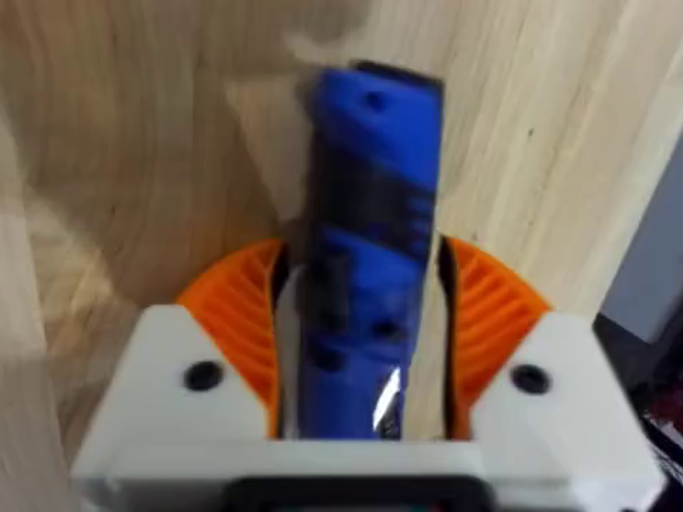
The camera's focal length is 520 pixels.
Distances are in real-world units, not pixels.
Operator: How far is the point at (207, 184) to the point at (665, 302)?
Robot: About 1.229 metres
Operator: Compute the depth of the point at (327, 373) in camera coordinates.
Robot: About 0.189 metres
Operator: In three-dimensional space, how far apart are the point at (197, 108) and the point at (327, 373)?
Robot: About 0.100 metres
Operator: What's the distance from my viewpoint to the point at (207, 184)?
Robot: About 0.174 metres
